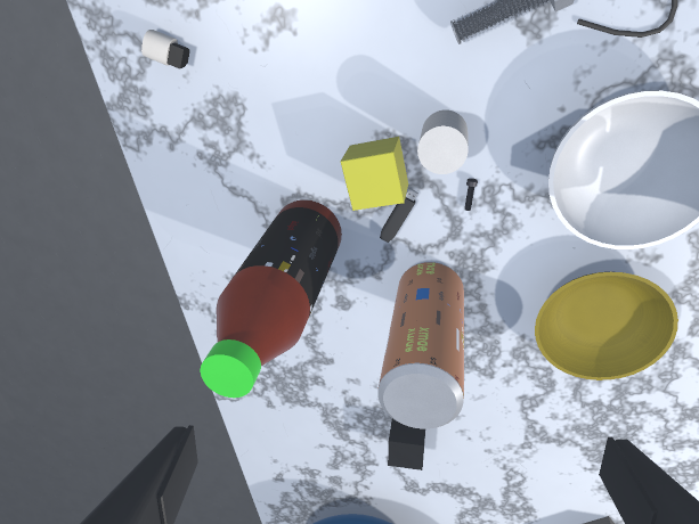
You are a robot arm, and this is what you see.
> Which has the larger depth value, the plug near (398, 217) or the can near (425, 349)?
The plug.
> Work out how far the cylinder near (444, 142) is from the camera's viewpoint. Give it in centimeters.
About 34.8 cm.
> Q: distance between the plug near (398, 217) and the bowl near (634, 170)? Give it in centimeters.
About 16.5 cm.
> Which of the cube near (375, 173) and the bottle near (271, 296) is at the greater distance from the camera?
The cube.
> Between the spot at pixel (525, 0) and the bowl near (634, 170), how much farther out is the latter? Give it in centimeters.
About 5.1 cm.
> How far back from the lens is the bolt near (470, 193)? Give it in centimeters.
About 39.8 cm.
